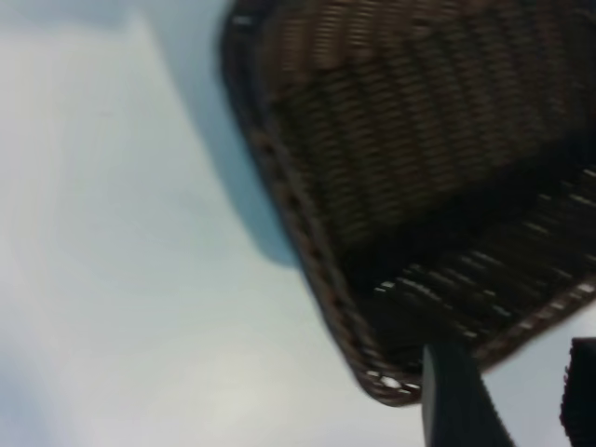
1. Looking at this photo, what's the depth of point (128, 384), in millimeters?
~271 millimeters
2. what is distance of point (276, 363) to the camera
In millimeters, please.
~297 millimeters
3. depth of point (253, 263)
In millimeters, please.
~285 millimeters
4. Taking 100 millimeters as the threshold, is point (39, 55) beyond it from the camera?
yes
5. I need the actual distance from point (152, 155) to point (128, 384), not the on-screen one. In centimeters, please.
~12.8 centimeters
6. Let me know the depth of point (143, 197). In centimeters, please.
~26.0 centimeters
